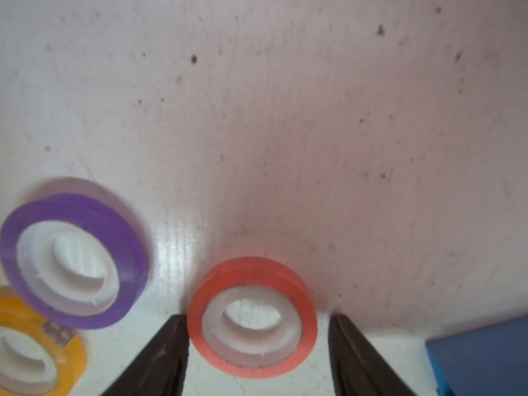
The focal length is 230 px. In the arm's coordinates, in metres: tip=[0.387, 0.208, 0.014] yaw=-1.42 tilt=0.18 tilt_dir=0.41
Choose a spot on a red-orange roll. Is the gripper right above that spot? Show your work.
Red-orange roll: pixel (251, 271)
Going straight down, the gripper lands at: (267, 324)
Offset right in the image: about -0.006 m
Offset up in the image: about 0.028 m
Image right, in the arm's axes = (cos(yaw), sin(yaw)) = (cos(-1.42), sin(-1.42)) = (0.150, -0.989)
Image up, in the arm's axes = (-sin(yaw), cos(yaw)) = (0.989, 0.150)
Move = offset right * image right + offset up * image up = -0.006 * (0.150, -0.989) + 0.028 * (0.989, 0.150) = (0.027, 0.010) m
New position = tip + move = (0.387, 0.208) + (0.027, 0.010) = (0.414, 0.218) m
Distance to move = sqrt(0.027^2 + 0.010^2) = 0.029 m
Lined up (within 0.02 m)? 0.029 >= 0.02, so no
